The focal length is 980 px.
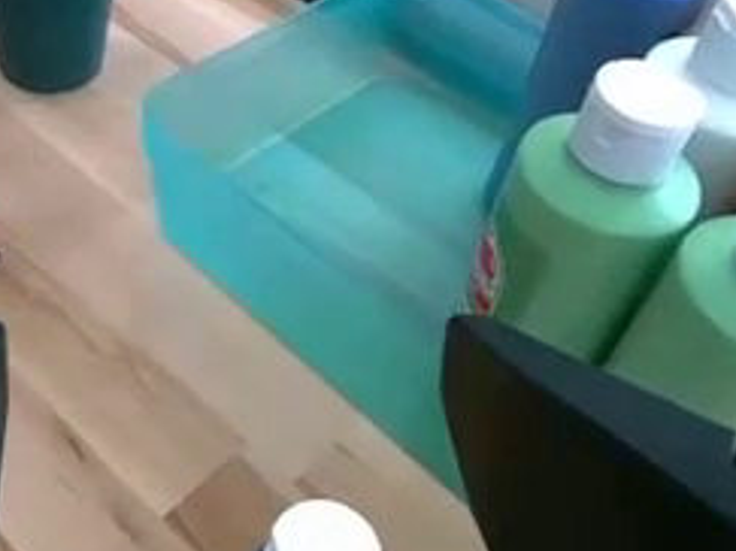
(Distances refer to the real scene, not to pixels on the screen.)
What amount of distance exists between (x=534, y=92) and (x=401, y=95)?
10.9cm

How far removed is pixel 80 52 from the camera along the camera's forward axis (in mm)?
456

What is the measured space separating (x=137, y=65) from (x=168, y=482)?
0.24 m

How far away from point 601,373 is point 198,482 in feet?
0.91

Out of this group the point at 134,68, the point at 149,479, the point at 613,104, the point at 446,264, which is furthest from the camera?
the point at 134,68

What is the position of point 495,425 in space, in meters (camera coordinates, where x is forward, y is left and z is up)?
(0.099, -0.011, -0.014)

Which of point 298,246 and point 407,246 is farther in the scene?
point 407,246

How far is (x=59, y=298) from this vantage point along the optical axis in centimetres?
39.0

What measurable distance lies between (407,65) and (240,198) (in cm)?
18.8

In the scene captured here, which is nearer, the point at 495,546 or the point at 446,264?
the point at 495,546

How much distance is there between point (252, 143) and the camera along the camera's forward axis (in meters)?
0.46

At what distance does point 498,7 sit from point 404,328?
20.5 centimetres

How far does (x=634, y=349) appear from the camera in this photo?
0.972ft

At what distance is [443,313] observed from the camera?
0.43 metres

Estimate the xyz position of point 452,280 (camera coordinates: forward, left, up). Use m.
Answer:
(0.440, -0.034, -0.001)

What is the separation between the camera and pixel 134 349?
1.253 feet

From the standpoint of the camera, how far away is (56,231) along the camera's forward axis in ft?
1.35

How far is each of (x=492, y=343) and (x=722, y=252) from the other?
0.19 m

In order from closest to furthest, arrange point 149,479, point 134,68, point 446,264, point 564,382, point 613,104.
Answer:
point 564,382 < point 613,104 < point 149,479 < point 446,264 < point 134,68

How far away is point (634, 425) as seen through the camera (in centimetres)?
8.4

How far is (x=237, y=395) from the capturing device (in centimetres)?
37.9

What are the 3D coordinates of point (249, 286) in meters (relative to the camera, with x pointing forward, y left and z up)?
(0.391, 0.048, -0.004)
